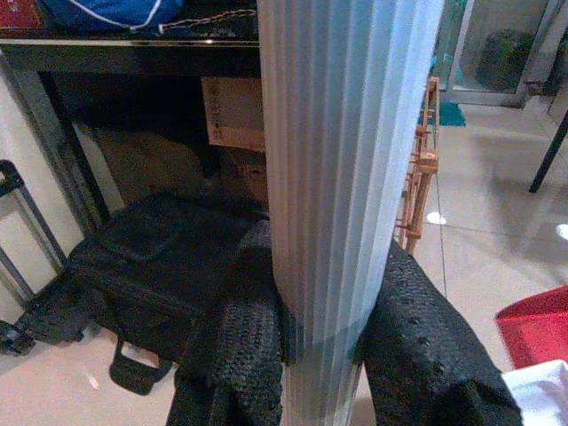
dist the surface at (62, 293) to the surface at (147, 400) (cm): 38.6
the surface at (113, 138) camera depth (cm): 111.1
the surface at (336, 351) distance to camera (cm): 7.2
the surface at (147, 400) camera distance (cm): 84.5
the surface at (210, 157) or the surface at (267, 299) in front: surface at (267, 299)
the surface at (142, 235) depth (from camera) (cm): 95.1
